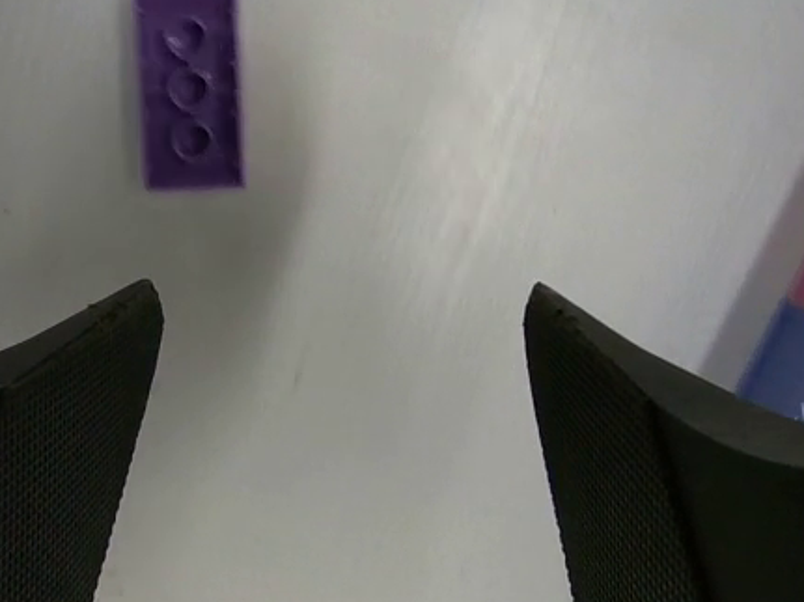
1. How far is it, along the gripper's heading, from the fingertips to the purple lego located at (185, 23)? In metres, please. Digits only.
0.109
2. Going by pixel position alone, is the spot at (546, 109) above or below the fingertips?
above
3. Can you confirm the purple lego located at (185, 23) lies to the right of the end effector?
nope
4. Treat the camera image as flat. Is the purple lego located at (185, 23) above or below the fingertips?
above
